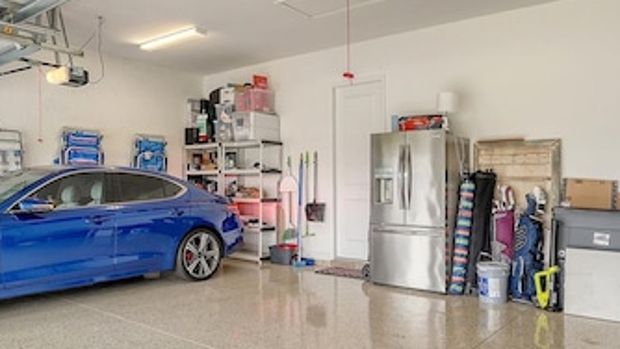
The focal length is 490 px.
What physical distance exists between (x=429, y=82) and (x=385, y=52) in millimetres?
730

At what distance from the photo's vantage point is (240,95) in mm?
7062

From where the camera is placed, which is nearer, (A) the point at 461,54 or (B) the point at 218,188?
(A) the point at 461,54

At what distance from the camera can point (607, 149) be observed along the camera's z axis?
4.62 meters

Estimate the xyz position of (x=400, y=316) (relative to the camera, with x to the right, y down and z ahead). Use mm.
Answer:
(753, 1196, 4023)

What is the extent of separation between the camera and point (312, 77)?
6784mm

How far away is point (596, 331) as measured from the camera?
3.69 meters

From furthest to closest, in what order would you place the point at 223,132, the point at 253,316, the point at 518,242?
the point at 223,132 → the point at 518,242 → the point at 253,316

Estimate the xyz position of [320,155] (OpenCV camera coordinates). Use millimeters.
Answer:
(137, -252, 6714)

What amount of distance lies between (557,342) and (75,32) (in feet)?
18.7

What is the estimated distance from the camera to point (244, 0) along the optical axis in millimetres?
4789

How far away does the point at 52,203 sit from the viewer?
4246 millimetres

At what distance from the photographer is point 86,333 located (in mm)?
3492

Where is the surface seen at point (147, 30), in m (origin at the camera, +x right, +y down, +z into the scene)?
(-1.85, -1.62, 5.62)

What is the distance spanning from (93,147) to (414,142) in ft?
13.9

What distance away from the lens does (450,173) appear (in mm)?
5096

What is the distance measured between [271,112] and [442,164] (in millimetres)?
2983

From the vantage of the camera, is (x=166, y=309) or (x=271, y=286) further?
(x=271, y=286)

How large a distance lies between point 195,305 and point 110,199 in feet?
4.42

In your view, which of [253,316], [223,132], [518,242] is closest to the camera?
[253,316]

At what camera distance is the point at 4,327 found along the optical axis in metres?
3.62

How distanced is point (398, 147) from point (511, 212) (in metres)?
1.32

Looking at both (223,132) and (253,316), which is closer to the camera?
(253,316)
